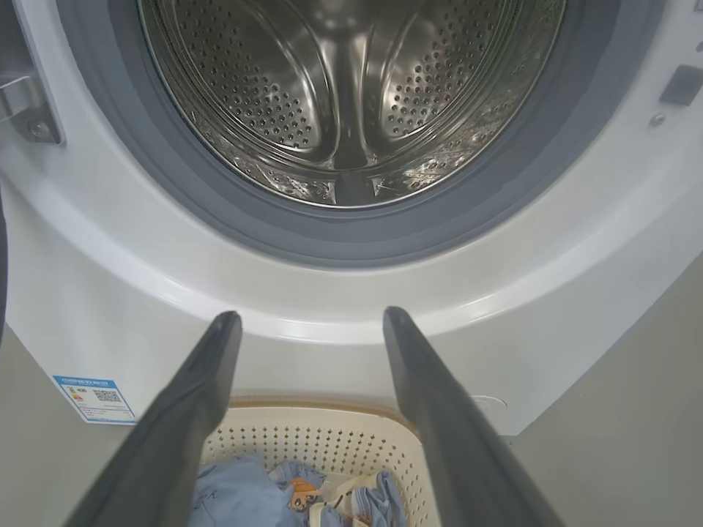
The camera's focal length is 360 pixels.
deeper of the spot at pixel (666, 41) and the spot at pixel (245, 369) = The spot at pixel (245, 369)
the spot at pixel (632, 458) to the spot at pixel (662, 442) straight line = 0.07m
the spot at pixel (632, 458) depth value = 0.52m
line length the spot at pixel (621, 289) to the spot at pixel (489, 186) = 0.16m
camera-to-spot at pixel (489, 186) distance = 0.28m
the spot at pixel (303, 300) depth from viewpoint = 0.33m
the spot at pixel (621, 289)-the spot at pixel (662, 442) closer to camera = The spot at pixel (621, 289)
